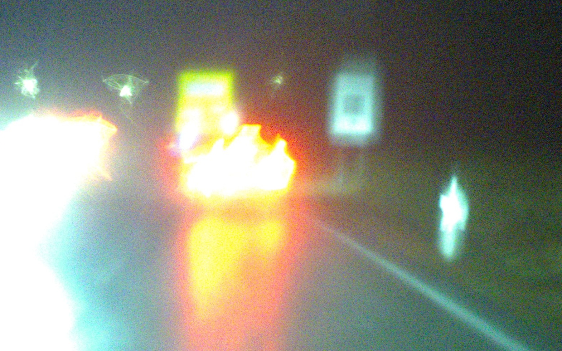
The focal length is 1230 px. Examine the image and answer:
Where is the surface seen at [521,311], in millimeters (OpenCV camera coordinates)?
(2306, 1294, 11759)

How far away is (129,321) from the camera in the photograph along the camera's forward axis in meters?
10.9

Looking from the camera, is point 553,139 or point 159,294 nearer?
point 159,294

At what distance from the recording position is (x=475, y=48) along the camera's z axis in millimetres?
35786

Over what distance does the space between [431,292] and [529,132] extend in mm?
18573

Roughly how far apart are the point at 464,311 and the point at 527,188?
1649cm

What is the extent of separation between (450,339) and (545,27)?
18807 millimetres

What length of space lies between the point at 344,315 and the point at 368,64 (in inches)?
992

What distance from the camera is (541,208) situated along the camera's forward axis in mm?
24666

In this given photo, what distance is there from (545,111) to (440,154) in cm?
1058

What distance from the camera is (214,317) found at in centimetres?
1125

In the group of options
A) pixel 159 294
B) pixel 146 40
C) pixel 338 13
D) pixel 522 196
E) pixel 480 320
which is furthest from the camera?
pixel 146 40

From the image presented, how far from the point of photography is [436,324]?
1070 cm

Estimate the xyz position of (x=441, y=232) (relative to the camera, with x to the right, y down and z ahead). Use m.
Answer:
(2.71, 0.95, 20.66)

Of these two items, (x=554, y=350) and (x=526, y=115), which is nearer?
(x=554, y=350)

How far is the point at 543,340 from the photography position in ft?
31.6

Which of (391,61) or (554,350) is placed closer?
(554,350)

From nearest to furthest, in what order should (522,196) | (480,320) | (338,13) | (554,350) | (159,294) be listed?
(554,350) → (480,320) → (159,294) → (522,196) → (338,13)

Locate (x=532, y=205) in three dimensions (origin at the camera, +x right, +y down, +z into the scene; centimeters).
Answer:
(522, 61, 2551)

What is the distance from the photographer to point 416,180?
36.8 metres

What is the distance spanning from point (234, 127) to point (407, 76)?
36.7 m

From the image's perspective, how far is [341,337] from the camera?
9853 millimetres

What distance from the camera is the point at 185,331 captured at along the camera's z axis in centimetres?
1005
